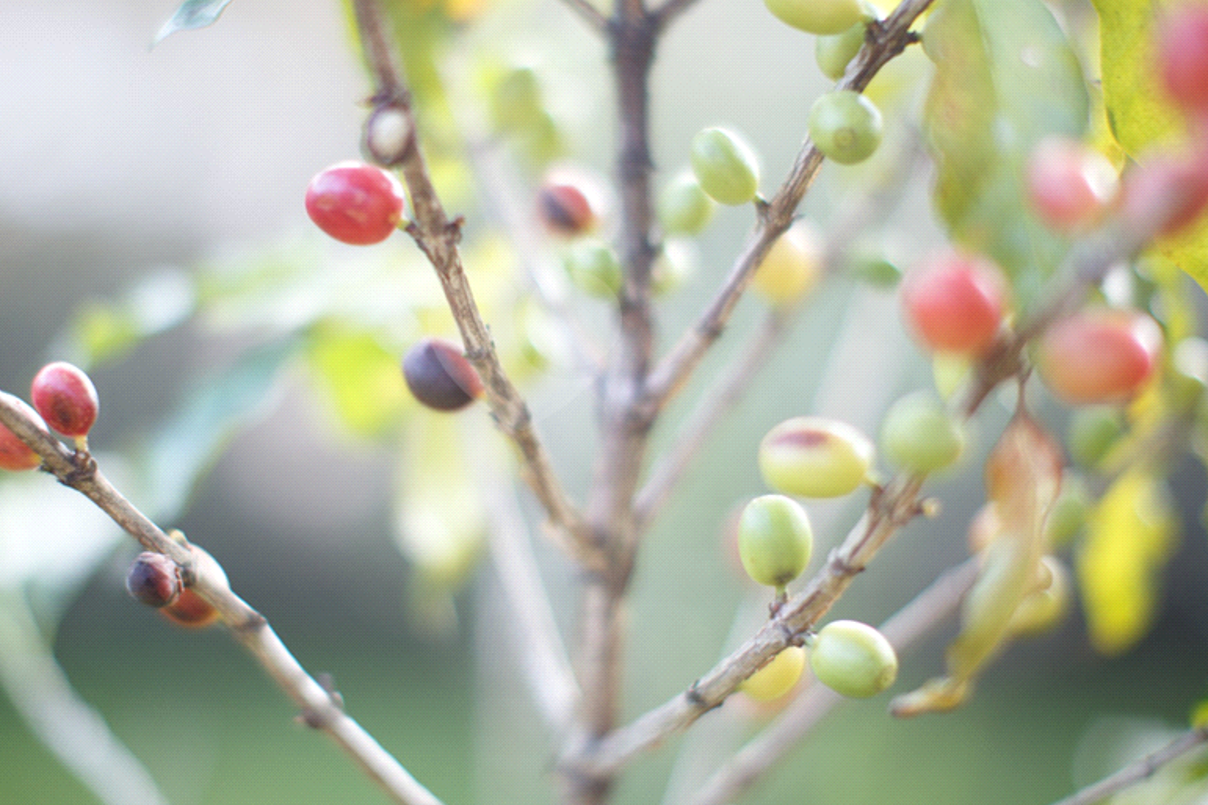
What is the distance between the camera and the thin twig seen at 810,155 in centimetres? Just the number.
18.1
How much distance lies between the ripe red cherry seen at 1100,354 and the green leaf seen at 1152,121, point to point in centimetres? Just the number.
6.8
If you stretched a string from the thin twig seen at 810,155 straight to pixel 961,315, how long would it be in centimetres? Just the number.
5.7
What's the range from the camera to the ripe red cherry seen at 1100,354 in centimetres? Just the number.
12.8
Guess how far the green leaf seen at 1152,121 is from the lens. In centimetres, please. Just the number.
17.6
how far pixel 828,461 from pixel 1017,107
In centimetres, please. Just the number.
6.4
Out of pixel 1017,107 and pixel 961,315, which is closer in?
pixel 961,315
